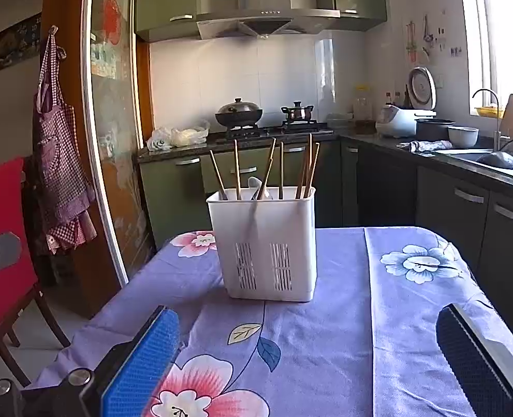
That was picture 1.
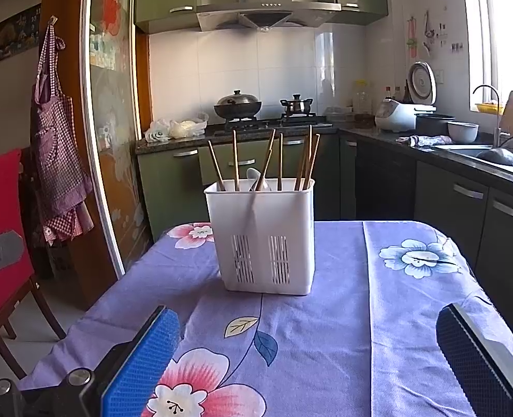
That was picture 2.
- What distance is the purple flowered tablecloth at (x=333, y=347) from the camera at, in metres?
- 0.34 m
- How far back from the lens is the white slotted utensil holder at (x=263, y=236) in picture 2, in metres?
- 0.42 m
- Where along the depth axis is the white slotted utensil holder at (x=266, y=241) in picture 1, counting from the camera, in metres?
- 0.43 m
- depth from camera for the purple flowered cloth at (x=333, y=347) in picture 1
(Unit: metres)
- 0.35 m
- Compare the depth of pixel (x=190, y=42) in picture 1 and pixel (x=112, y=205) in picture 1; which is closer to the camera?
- pixel (x=112, y=205) in picture 1
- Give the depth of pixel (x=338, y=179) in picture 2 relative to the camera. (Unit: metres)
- 2.03 m
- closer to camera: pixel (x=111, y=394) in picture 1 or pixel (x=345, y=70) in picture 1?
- pixel (x=111, y=394) in picture 1
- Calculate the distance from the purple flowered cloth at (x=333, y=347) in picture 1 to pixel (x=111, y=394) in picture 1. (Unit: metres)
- 0.33 m
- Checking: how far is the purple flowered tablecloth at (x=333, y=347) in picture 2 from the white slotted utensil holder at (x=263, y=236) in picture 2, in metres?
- 0.17 m
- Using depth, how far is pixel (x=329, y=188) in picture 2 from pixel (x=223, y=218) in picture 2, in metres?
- 1.69 m
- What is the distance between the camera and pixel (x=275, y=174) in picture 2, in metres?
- 1.90 m
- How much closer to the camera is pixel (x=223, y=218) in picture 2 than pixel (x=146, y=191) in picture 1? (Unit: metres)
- 1.51 m
